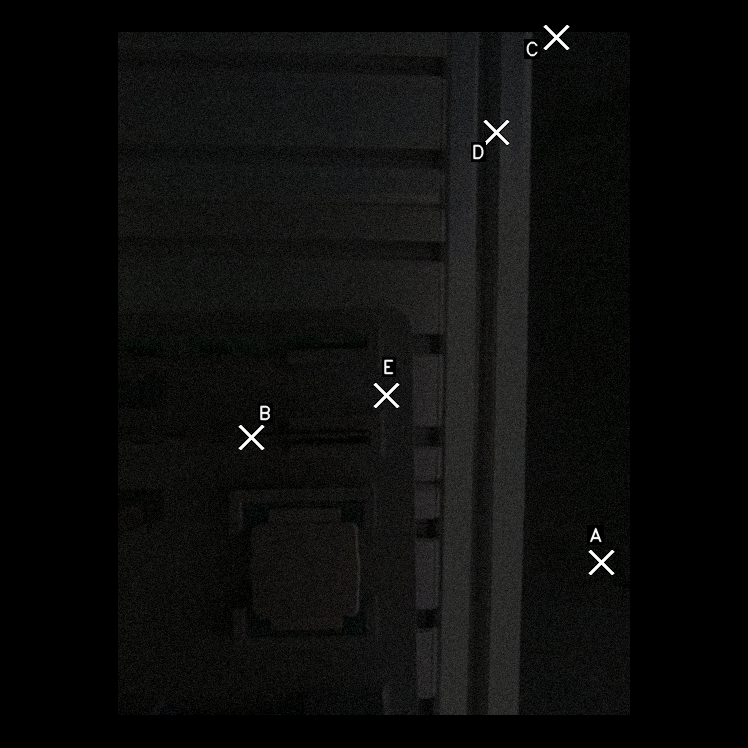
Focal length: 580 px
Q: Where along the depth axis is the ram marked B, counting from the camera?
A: It's about 22.2 centimetres away.
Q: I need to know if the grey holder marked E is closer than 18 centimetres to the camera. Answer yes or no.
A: No
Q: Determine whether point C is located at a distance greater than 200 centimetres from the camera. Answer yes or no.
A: No
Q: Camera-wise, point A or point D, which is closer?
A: I'd say point D.
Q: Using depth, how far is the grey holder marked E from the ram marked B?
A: The distance is about 5.8 centimetres.
